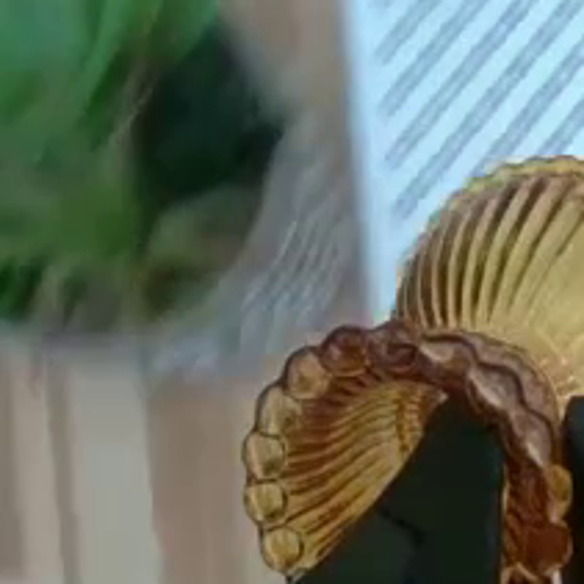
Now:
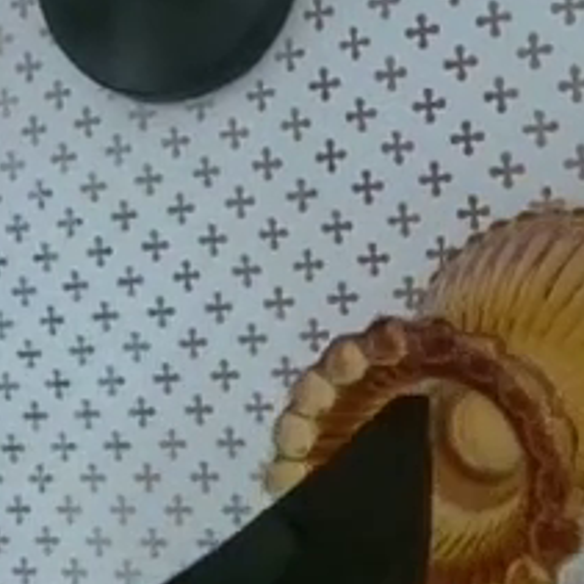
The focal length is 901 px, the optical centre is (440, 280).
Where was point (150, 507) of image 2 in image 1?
hidden
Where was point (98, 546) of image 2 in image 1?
hidden
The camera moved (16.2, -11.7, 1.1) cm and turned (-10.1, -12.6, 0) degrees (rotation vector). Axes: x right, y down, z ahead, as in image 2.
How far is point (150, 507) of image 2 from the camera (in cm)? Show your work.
In image 1: hidden, so can't triangulate
Estimated depth ≈ 22.1 cm
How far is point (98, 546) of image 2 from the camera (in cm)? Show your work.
In image 1: hidden, so can't triangulate
Estimated depth ≈ 22.7 cm
